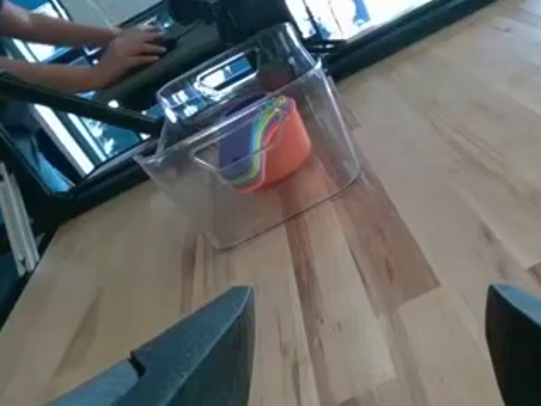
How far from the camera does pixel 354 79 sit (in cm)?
70.2

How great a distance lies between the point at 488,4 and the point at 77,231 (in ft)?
1.98

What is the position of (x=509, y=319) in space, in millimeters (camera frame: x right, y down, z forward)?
(41, 20, 91)

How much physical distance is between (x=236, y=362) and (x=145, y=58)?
3.605ft

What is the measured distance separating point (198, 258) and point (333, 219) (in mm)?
134

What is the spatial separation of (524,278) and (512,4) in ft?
1.60

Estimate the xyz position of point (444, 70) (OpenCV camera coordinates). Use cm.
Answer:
(18.8, -14.2, 58.3)

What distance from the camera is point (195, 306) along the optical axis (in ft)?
1.44

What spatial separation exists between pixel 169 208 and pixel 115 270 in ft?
0.32

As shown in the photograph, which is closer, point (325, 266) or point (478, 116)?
point (325, 266)

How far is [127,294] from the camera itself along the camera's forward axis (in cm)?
51.3

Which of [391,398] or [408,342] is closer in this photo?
[391,398]

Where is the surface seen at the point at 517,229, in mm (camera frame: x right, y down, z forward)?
(152, 16, 326)

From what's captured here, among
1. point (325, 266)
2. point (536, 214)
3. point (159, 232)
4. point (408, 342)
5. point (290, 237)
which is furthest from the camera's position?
point (159, 232)

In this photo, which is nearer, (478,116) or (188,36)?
(478,116)

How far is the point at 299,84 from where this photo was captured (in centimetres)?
44.9

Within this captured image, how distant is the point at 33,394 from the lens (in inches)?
17.63

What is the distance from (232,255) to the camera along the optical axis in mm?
477

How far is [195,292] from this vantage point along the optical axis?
0.45 metres

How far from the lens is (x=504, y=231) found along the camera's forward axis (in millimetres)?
330

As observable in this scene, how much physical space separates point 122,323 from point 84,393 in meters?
0.43

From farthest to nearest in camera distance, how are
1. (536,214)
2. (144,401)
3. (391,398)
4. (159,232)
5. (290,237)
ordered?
1. (159,232)
2. (290,237)
3. (536,214)
4. (391,398)
5. (144,401)

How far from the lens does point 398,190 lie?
0.43 metres
